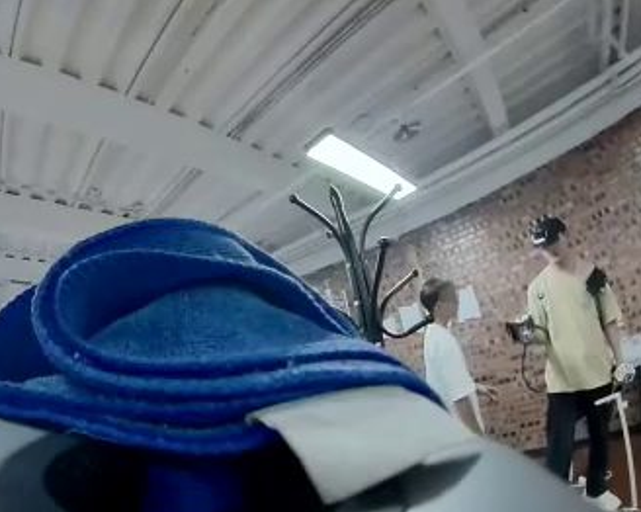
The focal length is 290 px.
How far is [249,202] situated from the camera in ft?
9.64

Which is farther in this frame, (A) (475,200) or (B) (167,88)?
(A) (475,200)

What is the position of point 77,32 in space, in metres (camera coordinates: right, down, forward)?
(-1.088, -1.138, 0.879)

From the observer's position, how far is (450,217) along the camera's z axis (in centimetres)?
292.7

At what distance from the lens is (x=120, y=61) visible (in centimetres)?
113.6

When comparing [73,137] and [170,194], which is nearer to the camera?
[73,137]

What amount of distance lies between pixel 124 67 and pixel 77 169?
3.447 feet

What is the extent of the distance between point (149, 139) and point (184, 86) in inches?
15.32

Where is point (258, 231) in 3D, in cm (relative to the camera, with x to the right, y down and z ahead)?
(-75.4, -30.7, 365.9)

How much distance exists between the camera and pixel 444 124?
8.336 ft

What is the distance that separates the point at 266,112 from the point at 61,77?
1317 mm

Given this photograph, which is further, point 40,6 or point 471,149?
point 471,149

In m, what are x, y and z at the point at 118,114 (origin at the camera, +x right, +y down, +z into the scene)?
(-1.096, -0.832, 1.295)

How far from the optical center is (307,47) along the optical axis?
1505mm

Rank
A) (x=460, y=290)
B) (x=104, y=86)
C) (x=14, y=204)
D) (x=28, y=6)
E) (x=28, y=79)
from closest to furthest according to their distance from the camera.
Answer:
(x=28, y=6) < (x=28, y=79) < (x=104, y=86) < (x=14, y=204) < (x=460, y=290)

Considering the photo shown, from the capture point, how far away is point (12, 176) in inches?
56.62

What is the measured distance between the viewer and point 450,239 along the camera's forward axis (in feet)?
9.51

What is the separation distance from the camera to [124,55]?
44.01 inches

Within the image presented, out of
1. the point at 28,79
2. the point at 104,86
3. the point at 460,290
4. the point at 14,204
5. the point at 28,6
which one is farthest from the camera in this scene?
the point at 460,290

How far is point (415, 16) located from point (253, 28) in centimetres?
94.9

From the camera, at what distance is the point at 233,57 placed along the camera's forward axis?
1.41 meters

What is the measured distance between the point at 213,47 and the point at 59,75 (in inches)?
34.84

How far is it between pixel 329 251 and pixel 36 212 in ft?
10.51
